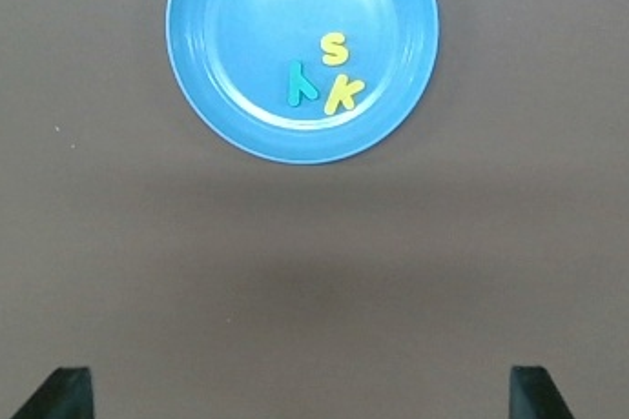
Q1. Give the up/down error between the gripper's forward axis and the blue plate at pixel (303,20), measured in the wrist camera view. Measure in centimetres.
A1. 10.1 centimetres up in the wrist view.

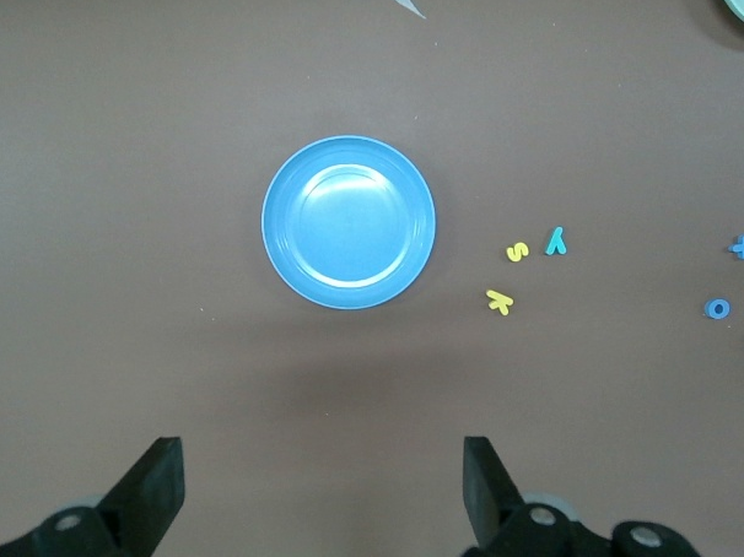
Q2. Give the up/down error between the gripper's forward axis and the blue plate at pixel (349,214), measured in the wrist camera view. Measure in centimetres.
A2. 9.0 centimetres up in the wrist view.

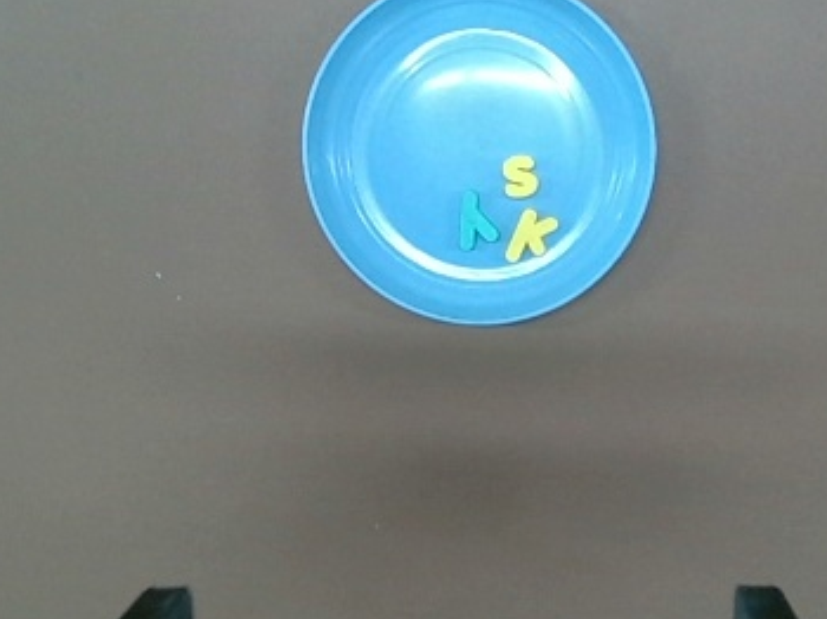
Q3. Give the up/down error between the gripper's forward axis and the blue plate at pixel (478,126), measured in the wrist camera view. Measure in centimetres.
A3. 10.7 centimetres up in the wrist view.

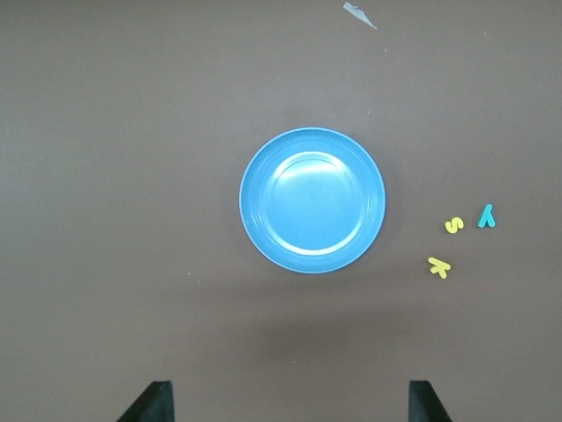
Q4. Give the up/down error between the gripper's forward axis and the blue plate at pixel (312,192), measured in the wrist camera view. Measure in centimetres.
A4. 9.2 centimetres up in the wrist view.

